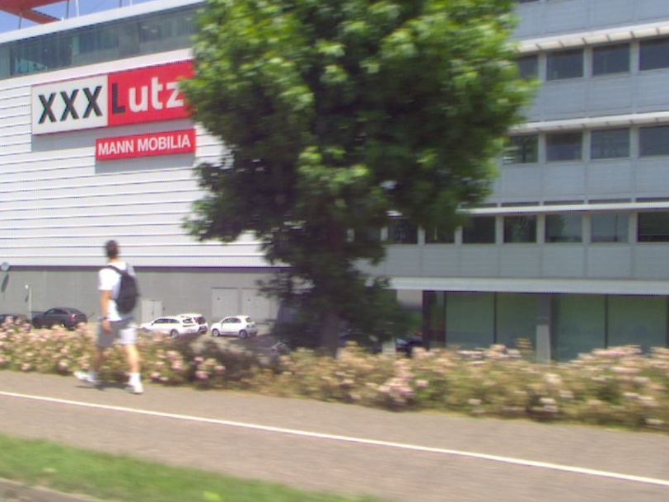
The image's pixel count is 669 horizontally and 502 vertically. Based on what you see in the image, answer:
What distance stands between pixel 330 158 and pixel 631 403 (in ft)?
12.5

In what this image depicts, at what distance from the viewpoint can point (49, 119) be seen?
2784 inches

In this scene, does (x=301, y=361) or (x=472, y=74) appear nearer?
(x=472, y=74)

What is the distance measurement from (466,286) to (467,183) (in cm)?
2852

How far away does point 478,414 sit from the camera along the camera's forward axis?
8123mm

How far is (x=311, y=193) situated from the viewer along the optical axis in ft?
29.7

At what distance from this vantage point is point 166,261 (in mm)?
65842

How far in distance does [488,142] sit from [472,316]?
1246 inches

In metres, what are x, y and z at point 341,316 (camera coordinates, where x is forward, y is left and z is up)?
(10.66, -0.07, -0.82)

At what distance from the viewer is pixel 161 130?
66255 millimetres

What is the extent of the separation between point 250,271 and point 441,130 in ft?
177

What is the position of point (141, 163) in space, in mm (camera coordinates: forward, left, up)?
(66950, 16360, 7132)

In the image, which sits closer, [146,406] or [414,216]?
[146,406]

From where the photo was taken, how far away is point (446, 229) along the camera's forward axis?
33.8 feet

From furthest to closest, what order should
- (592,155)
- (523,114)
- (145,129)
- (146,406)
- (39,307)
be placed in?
(39,307) > (145,129) > (592,155) > (523,114) > (146,406)

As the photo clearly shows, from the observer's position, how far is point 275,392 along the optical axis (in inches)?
373

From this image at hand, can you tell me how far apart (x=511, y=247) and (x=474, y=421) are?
3055 cm

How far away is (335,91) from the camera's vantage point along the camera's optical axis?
8715 millimetres

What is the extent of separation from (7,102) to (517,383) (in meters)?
74.7

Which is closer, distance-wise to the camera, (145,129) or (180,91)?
(180,91)

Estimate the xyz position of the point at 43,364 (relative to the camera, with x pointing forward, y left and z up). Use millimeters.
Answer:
(11521, 4324, -1626)

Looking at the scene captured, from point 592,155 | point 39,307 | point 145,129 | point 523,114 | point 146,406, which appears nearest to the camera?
point 146,406

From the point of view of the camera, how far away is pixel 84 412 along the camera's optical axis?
314 inches
